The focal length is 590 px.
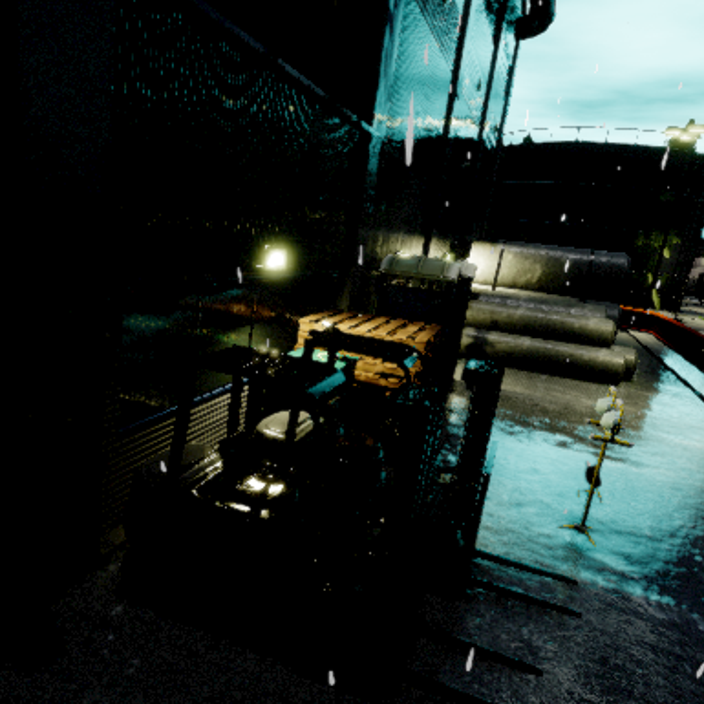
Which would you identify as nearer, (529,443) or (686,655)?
(686,655)

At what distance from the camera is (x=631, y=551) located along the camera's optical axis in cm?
731

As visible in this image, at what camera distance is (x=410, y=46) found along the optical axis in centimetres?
1325

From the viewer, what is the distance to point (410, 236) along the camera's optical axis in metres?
17.0

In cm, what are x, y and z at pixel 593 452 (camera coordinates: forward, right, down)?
(1099, 428, 185)

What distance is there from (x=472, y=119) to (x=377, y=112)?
13.9 metres

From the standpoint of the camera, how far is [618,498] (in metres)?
8.96

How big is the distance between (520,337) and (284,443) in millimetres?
13363

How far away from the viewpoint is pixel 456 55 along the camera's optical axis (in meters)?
18.0

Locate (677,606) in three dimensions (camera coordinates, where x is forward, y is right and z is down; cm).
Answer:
(623, 330, 263)

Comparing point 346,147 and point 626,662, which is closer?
point 626,662

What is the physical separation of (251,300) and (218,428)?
74.1 inches

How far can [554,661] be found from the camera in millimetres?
5018

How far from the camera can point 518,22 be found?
30.5 metres

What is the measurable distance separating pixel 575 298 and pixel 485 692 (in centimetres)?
1997

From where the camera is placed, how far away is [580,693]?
184 inches

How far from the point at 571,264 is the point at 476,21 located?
350 inches

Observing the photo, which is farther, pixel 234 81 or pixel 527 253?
pixel 527 253

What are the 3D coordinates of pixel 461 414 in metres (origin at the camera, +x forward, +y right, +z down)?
(12.29, 2.18, 1.31)

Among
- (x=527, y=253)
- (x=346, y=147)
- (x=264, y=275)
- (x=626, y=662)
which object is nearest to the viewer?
(x=626, y=662)

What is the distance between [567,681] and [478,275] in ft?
65.7

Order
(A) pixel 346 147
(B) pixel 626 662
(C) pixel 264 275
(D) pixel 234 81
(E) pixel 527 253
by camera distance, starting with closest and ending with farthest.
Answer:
(B) pixel 626 662 < (D) pixel 234 81 < (C) pixel 264 275 < (A) pixel 346 147 < (E) pixel 527 253

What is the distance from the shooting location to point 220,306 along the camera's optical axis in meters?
7.42
